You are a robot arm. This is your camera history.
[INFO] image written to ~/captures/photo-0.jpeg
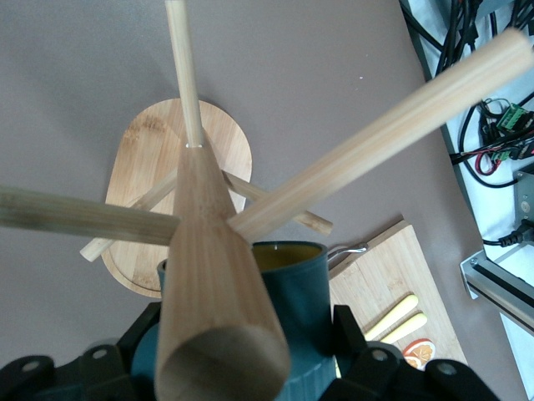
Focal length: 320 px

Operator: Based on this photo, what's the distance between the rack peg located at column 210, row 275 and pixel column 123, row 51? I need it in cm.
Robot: 28.5cm.
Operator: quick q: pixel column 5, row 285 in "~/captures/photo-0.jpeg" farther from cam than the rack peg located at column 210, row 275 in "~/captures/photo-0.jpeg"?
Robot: Yes.
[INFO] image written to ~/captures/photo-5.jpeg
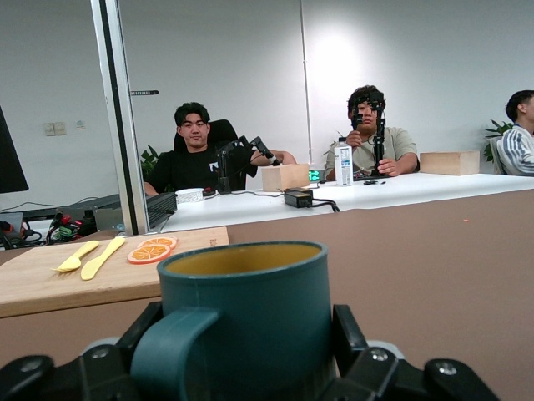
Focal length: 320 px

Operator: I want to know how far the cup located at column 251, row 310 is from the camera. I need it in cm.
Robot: 10.7cm.
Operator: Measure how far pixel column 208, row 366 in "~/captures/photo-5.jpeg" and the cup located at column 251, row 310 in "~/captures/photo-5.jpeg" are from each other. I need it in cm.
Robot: 2.3cm.
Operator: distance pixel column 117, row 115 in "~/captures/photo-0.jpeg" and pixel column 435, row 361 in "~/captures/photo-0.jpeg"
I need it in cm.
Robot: 30.7cm.
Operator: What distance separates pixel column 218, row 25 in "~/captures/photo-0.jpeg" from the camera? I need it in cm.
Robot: 29.4cm.
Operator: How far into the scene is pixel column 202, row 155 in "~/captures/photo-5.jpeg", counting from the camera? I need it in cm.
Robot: 198.5cm.
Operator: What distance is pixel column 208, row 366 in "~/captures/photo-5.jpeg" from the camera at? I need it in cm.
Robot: 10.5cm.
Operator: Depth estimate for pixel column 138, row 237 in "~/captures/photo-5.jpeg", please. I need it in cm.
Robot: 55.4cm.
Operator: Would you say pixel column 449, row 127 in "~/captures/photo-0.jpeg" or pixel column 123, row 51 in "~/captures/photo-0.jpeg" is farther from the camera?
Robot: Pixel column 449, row 127 in "~/captures/photo-0.jpeg".
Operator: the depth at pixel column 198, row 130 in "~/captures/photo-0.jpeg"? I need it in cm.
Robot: 18.6cm.
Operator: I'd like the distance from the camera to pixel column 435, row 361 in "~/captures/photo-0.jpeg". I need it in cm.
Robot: 10.5cm.
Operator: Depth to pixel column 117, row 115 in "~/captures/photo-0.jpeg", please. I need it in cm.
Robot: 30.0cm.
